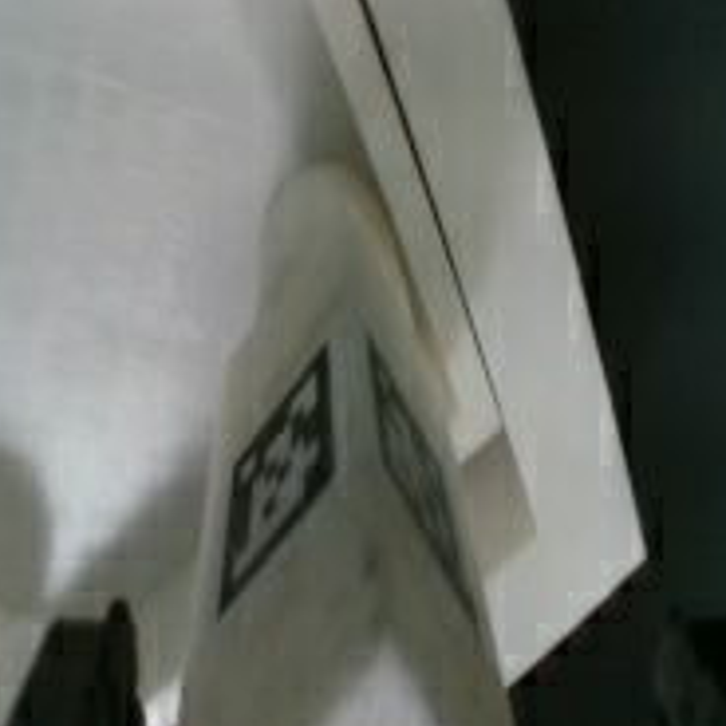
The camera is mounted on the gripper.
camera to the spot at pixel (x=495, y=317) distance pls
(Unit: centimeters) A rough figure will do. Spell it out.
twelve centimetres
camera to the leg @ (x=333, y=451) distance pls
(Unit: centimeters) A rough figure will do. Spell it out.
eight centimetres
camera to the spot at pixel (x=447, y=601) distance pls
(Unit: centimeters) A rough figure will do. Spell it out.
eight centimetres
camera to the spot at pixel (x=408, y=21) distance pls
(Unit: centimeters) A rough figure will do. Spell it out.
eleven centimetres
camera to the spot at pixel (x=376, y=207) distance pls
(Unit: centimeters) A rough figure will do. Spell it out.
thirteen centimetres
